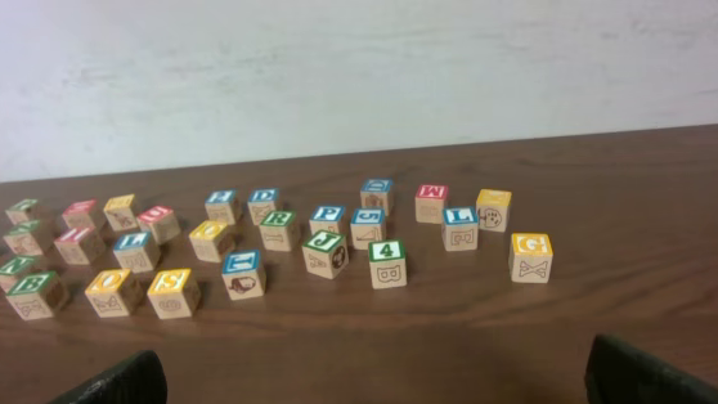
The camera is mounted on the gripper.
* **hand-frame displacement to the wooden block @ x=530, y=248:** right by 0.134 metres / down by 0.085 metres / forward by 0.232 metres
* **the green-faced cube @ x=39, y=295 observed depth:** 0.365 metres
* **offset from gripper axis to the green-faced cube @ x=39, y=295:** left by 0.289 metres / down by 0.133 metres
